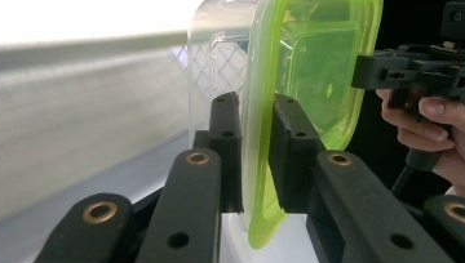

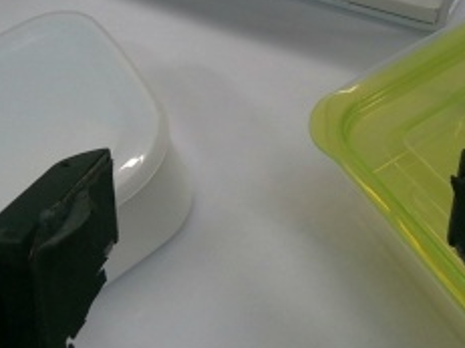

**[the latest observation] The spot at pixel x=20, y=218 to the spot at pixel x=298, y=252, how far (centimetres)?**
Somewhere around 14.2 cm.

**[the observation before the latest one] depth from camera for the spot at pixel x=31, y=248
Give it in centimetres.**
Depth: 24.7 cm.

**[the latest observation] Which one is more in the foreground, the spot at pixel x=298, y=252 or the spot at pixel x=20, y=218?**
The spot at pixel x=20, y=218.

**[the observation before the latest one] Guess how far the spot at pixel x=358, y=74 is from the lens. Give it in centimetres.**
That's 19.9 cm.

